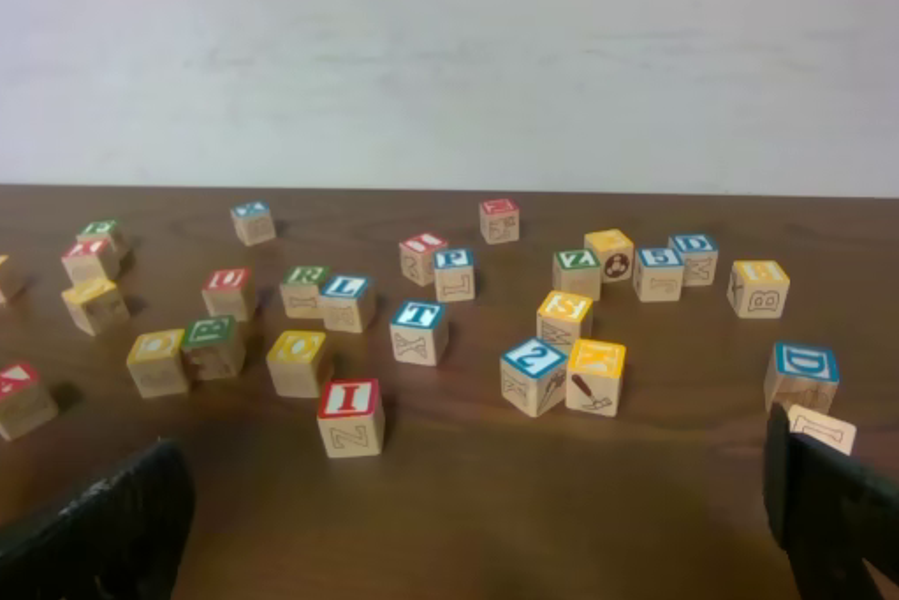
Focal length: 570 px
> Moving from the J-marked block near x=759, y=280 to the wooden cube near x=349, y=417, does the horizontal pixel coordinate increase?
No.
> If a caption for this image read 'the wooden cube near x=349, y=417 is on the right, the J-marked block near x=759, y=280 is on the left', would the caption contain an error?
Yes.
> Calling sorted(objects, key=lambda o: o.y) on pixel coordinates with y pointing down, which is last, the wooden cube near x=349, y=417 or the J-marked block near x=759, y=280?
The wooden cube.
